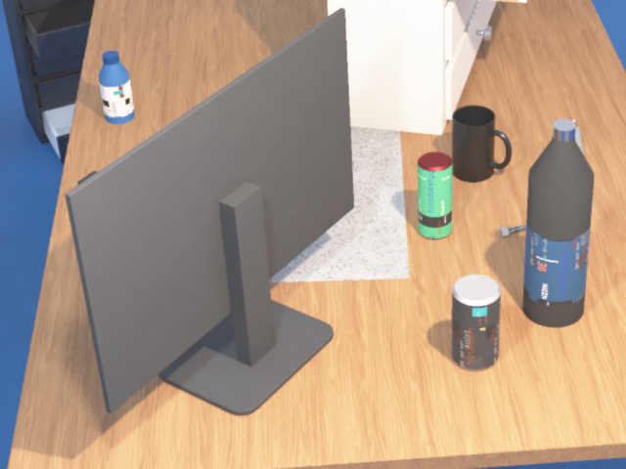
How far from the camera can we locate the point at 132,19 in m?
2.84

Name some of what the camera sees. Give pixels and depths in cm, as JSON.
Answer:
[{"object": "can", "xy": [475, 321], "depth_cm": 184.5}]

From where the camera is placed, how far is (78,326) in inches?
79.71

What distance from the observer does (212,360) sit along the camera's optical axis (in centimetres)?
193.2

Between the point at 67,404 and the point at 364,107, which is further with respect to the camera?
the point at 364,107

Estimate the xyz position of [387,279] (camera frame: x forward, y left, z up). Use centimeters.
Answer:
(207.6, -11.3, -6.9)

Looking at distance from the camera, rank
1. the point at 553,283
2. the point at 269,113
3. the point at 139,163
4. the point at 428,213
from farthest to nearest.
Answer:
the point at 428,213 > the point at 553,283 > the point at 269,113 > the point at 139,163

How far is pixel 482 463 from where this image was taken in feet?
5.85

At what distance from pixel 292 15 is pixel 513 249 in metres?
0.91

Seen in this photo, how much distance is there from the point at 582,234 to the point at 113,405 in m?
0.67

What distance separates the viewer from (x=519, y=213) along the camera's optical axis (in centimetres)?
219.8

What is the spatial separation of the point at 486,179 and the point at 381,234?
0.23m

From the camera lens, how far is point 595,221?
217.0cm

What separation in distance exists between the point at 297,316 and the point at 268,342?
8.7 centimetres

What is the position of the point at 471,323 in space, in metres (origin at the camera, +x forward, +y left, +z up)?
(1.848, -0.213, -0.120)

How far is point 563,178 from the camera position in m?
1.83

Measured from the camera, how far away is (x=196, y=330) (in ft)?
5.98

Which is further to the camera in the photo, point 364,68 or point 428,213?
point 364,68
